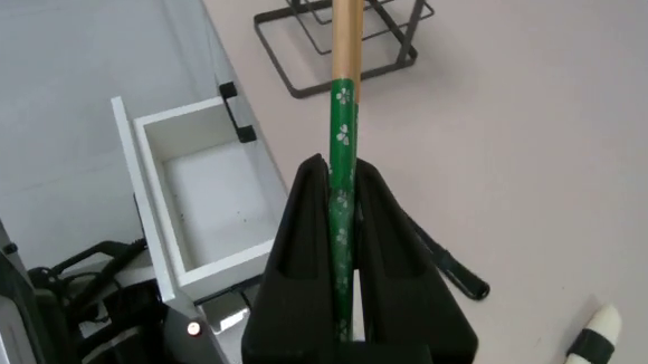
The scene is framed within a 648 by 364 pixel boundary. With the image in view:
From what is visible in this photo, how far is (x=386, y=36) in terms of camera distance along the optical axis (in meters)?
0.41

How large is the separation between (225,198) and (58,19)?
1.25 m

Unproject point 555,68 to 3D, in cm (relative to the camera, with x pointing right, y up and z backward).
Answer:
(27.9, 13.7, -44.1)

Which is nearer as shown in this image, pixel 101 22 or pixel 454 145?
pixel 454 145

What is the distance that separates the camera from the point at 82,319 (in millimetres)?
734

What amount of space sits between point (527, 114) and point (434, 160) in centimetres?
13.7

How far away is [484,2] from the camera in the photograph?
0.47 meters

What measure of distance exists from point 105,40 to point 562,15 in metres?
1.45

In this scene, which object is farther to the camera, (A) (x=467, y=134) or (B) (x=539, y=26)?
(B) (x=539, y=26)

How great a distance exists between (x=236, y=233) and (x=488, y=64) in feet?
1.68

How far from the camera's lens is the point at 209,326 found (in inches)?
29.24

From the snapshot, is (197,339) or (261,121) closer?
(261,121)

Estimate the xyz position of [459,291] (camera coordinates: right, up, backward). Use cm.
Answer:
(10.9, -8.9, -29.5)

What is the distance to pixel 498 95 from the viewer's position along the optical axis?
15.84 inches

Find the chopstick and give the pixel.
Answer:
(345,45)

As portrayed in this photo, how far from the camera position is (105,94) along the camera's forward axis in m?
1.22

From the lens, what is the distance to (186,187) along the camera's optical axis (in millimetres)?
731

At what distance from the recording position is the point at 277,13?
39.4 cm
